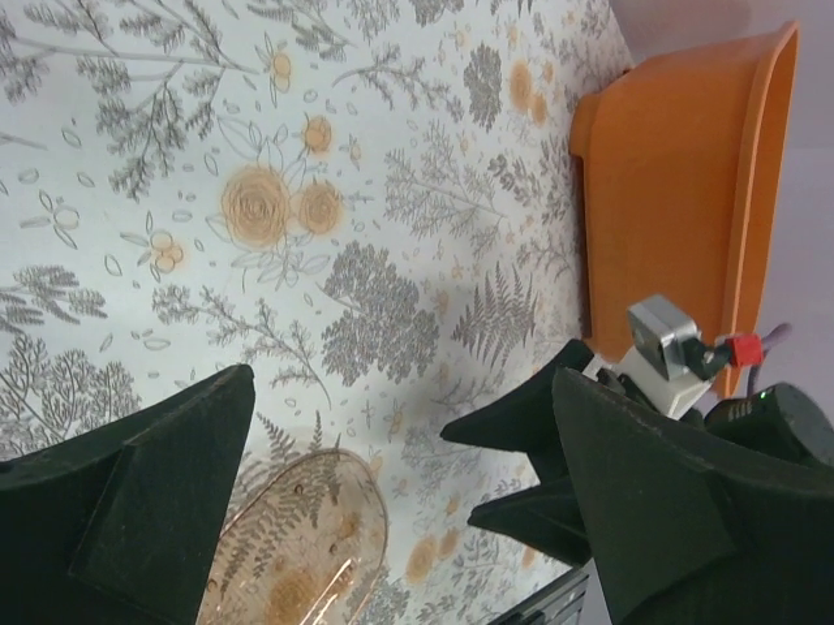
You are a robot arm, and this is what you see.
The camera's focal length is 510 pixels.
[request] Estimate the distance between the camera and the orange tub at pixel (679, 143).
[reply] 0.455 meters
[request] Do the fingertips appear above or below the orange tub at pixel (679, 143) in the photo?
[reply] Below
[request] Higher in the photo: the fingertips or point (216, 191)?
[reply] Point (216, 191)
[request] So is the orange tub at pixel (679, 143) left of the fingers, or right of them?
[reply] Right
